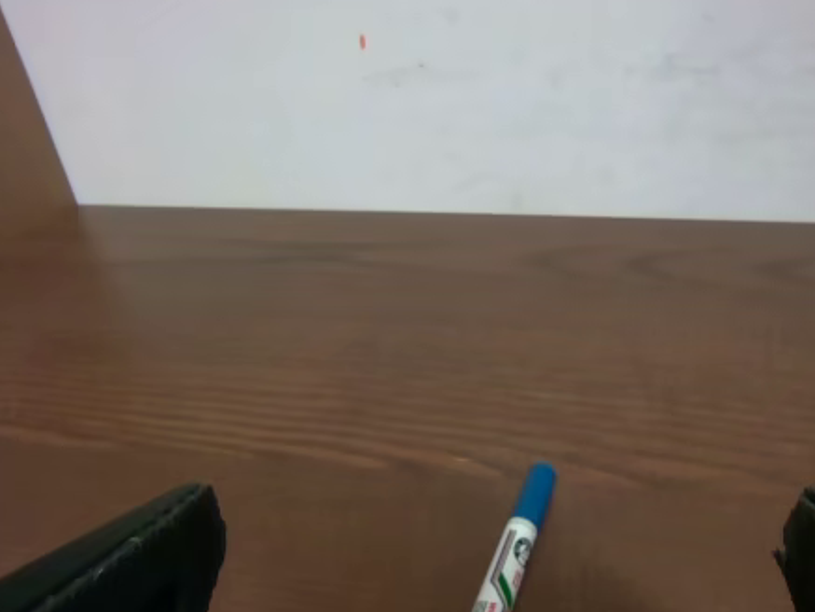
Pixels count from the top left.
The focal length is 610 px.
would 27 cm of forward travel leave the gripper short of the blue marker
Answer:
no
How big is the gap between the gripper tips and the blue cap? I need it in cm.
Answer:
21.7 cm
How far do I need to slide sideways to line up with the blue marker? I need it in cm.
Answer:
right by 0.4 cm
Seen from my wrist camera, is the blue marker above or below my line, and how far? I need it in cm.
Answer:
down by 14.3 cm
